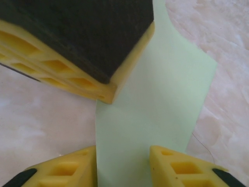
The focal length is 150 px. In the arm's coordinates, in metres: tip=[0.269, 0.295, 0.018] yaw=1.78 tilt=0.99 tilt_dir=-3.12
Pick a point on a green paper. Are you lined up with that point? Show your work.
Green paper: pixel (155, 97)
Going straight down, the gripper lands at: (122, 154)
Offset right in the picture ≈ 0.027 m
Offset up in the picture ≈ 0.045 m
Picture right, in the arm's axes = (cos(yaw), sin(yaw)) = (cos(1.78), sin(1.78)) = (-0.208, 0.978)
Picture up, in the arm's axes = (-sin(yaw), cos(yaw)) = (-0.978, -0.208)
Move = offset right · picture right + offset up · picture up = 0.027 · (-0.208, 0.978) + 0.045 · (-0.978, -0.208) = (-0.050, 0.017) m
New position = tip + move = (0.269, 0.295) + (-0.050, 0.017) = (0.219, 0.312) m
Distance to move = √((-0.050)² + 0.017²) = 0.053 m
Lined up (within 0.02 m)? 0.053 ≥ 0.02, so no
